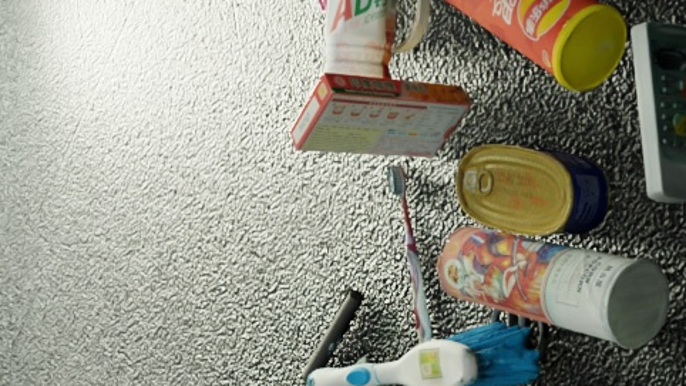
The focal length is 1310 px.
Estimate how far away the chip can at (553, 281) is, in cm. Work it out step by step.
Edges: (444, 247), (667, 313)
Actual size parallel to the image plane ≈ 19.6 cm
Size in pixels = √((667 − 444)² + (313 − 247)²) = 233 px
Depth = focal length × actual size / size in pixels = 1310 × 19.6 / 233 = 110.2 cm
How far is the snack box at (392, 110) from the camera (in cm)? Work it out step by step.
Edges: (301, 111), (461, 122)
Actual size parallel to the image plane ≈ 14.7 cm
Size in pixels = √((461 − 301)² + (122 − 111)²) = 160 px
Depth = focal length × actual size / size in pixels = 1310 × 14.7 / 160 = 120.4 cm
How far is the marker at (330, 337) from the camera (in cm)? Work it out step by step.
Edges: (357, 291), (309, 376)
Actual size parallel to the image plane ≈ 10.5 cm
Size in pixels = √((357 − 309)² + (376 − 291)²) = 98 px
Depth = focal length × actual size / size in pixels = 1310 × 10.5 / 98 = 140.4 cm
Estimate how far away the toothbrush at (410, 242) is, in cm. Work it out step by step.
Edges: (394, 164), (425, 340)
Actual size parallel to the image plane ≈ 17.7 cm
Size in pixels = √((425 − 394)² + (340 − 164)²) = 179 px
Depth = focal length × actual size / size in pixels = 1310 × 17.7 / 179 = 129.5 cm
